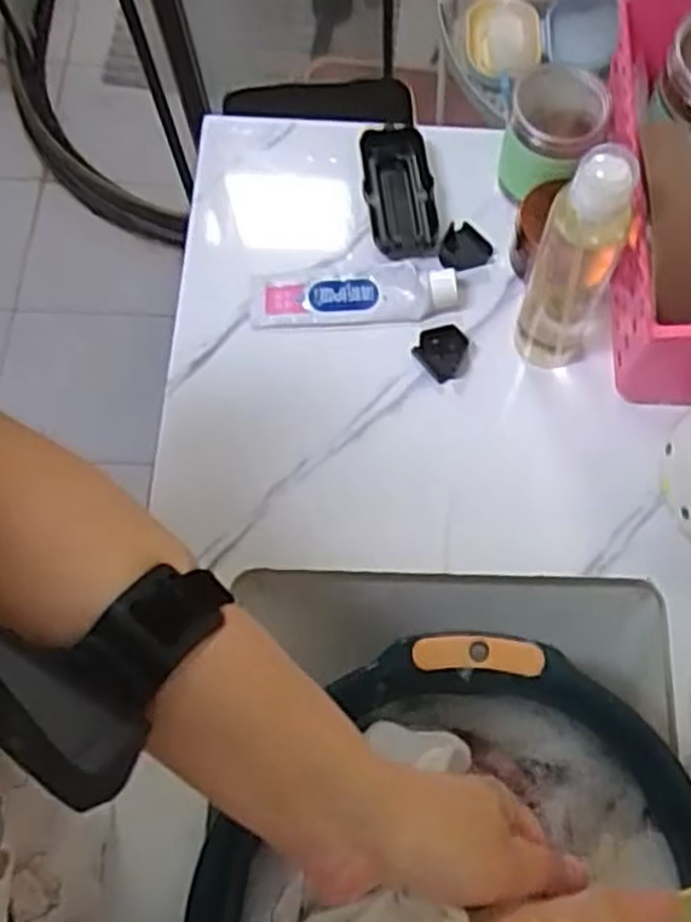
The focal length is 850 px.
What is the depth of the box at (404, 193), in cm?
68.2
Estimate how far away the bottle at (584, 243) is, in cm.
55.5
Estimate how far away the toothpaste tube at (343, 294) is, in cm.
64.3
